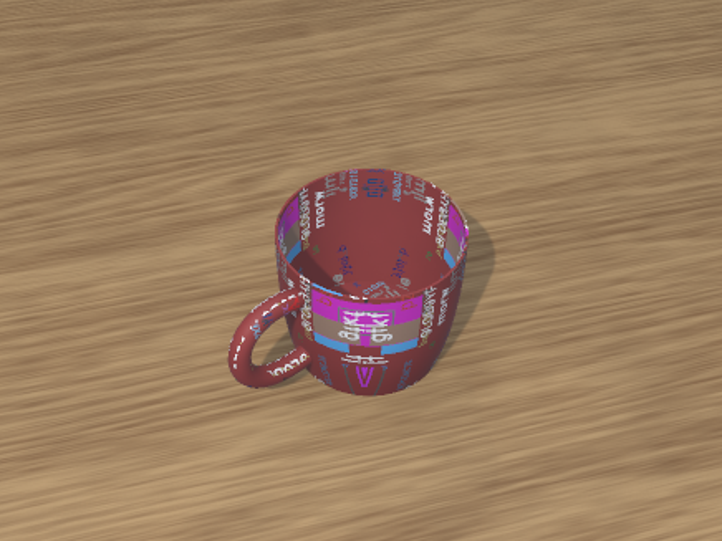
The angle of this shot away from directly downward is 45°.
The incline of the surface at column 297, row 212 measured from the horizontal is 89°.
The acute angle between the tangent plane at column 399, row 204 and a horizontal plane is 88°.
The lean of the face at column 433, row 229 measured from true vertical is 3°.
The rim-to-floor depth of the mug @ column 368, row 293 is 3 inches.
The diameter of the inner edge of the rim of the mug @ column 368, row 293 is 3 inches.
